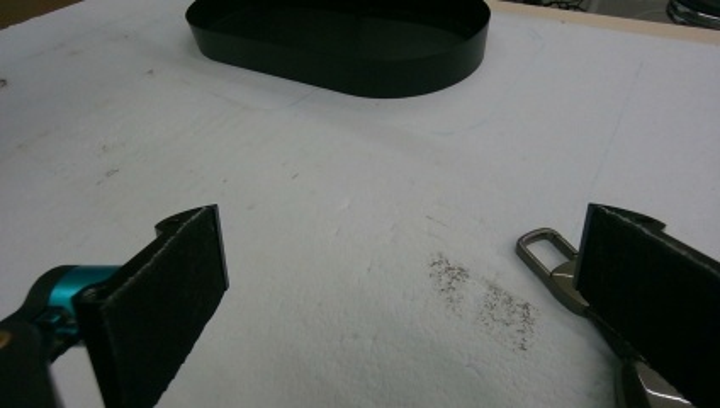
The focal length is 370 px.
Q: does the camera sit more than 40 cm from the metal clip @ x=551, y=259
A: no
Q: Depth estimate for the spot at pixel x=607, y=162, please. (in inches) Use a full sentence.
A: The spot at pixel x=607, y=162 sits 8 in from the camera.
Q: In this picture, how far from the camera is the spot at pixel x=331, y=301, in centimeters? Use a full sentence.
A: In camera coordinates, the spot at pixel x=331, y=301 has a depth of 17 cm.
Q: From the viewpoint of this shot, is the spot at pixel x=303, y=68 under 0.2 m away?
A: no
